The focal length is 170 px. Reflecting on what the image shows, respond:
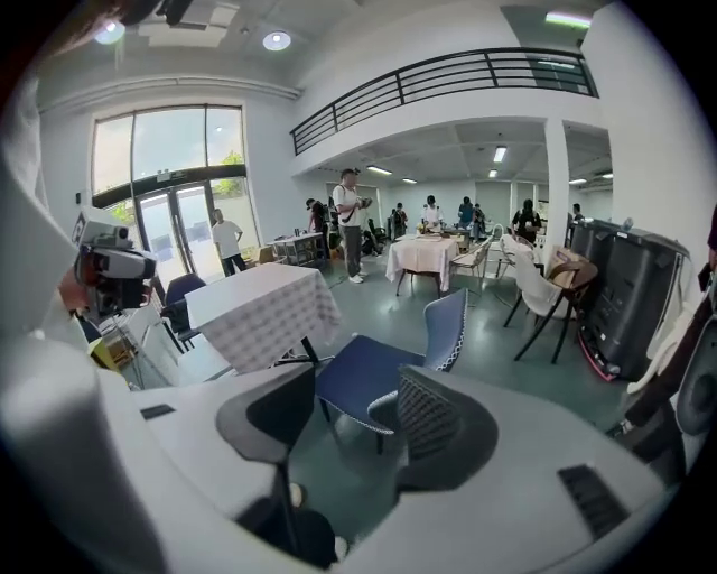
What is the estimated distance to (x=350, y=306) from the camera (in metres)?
2.057

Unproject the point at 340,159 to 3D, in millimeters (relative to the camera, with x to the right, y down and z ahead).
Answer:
(-459, -3432, 3997)

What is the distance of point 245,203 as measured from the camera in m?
3.621

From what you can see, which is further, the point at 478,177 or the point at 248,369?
the point at 478,177

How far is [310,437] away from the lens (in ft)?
2.463

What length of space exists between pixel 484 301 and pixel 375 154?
3990 millimetres

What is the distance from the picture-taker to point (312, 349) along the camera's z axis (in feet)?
3.996

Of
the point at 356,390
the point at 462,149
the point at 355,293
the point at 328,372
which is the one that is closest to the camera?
the point at 356,390

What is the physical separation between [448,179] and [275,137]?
5.299 metres

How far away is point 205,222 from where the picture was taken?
296.0 cm

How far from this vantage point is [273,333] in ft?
2.647

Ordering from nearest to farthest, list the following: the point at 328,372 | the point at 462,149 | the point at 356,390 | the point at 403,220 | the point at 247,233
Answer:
1. the point at 356,390
2. the point at 328,372
3. the point at 462,149
4. the point at 247,233
5. the point at 403,220

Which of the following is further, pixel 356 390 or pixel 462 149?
pixel 462 149

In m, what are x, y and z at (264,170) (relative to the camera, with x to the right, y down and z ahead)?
(-2.331, -2.899, 3.502)

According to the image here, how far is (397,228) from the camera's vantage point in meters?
5.372

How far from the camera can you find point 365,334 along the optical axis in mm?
1544

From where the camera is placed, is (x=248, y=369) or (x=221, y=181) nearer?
(x=248, y=369)

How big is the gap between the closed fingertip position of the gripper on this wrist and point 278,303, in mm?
797

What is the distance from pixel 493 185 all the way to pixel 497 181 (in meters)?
0.185

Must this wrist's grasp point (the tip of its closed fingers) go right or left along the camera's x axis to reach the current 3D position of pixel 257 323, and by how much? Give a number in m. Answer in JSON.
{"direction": "left", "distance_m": 0.465}

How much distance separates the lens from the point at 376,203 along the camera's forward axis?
6.018 meters

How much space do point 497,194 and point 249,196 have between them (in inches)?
264.35

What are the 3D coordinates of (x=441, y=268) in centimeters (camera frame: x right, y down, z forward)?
(86.1, -16.7, 159.8)

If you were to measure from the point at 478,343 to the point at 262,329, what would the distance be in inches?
62.66

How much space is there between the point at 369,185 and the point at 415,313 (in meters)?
5.748

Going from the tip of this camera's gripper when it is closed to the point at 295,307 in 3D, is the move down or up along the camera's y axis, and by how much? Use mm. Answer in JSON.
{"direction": "down", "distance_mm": 72}

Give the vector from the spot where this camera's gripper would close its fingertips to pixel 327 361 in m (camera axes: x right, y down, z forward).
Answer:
(-0.225, 0.559, 1.165)
